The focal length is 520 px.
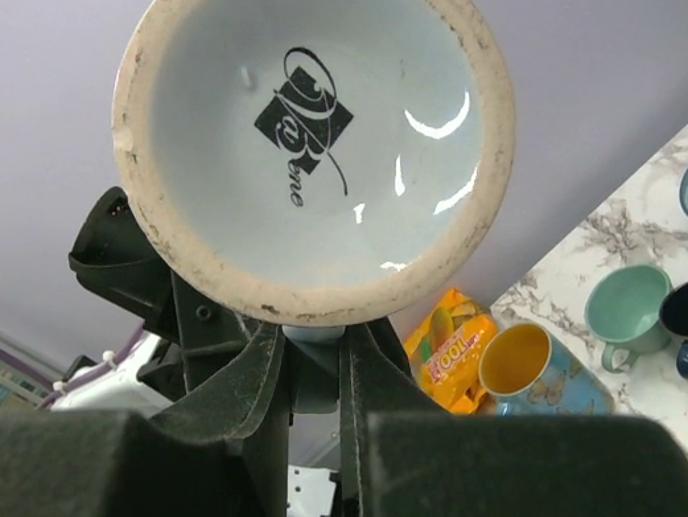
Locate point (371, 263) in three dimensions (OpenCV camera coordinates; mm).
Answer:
(5, 1, 86)

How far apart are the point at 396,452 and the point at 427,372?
0.678m

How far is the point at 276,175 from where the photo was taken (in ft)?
0.291

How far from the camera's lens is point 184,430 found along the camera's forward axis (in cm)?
6.9

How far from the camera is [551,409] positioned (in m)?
0.499

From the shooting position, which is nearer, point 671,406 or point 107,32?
point 671,406

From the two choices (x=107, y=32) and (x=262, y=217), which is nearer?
(x=262, y=217)

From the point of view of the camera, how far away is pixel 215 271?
0.272 feet

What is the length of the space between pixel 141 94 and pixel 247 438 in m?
0.054

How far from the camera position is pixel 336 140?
8.8 centimetres

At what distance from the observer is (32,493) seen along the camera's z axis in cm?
3.1

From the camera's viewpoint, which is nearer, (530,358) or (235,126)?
(235,126)

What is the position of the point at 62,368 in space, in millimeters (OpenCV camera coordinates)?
(-407, 158, 743)

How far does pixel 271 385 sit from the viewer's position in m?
0.091

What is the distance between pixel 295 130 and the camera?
88mm

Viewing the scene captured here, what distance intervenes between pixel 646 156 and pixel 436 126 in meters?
0.801

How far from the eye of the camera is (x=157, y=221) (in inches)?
3.22

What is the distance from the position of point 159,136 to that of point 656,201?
72.0 centimetres

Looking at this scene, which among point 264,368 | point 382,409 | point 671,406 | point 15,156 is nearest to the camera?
point 382,409

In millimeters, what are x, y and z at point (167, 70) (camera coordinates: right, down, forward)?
(-28, -30, 81)

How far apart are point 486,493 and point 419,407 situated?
49mm

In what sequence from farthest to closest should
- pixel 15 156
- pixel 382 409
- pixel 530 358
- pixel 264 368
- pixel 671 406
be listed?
1. pixel 15 156
2. pixel 530 358
3. pixel 671 406
4. pixel 264 368
5. pixel 382 409

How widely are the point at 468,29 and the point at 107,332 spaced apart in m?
0.757
